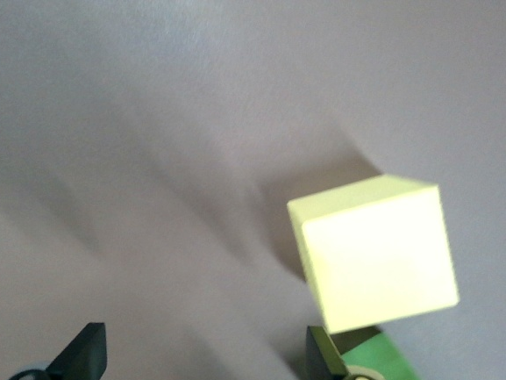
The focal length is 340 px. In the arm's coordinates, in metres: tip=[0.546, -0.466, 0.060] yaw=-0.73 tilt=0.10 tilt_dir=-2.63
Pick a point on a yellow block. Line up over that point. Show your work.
Yellow block: at (372, 239)
Where the gripper would land: (215, 289)
Error right in the picture ≈ 0.078 m
Error up in the picture ≈ 0.050 m
Picture right, in the arm's axes = (cos(yaw), sin(yaw)) = (cos(-0.73), sin(-0.73)) = (0.745, -0.667)
Picture up, in the arm's axes = (-sin(yaw), cos(yaw)) = (0.667, 0.745)
Move = error right × picture right + error up × picture up = 0.078 × (0.745, -0.667) + 0.050 × (0.667, 0.745) = (0.091, -0.015) m
New position = tip + move = (0.546, -0.466) + (0.091, -0.015) = (0.637, -0.481) m
Distance to move = √(0.091² + (-0.015)²) = 0.092 m
Lined up already (within 0.02 m)? 0.092 ≥ 0.02, so no
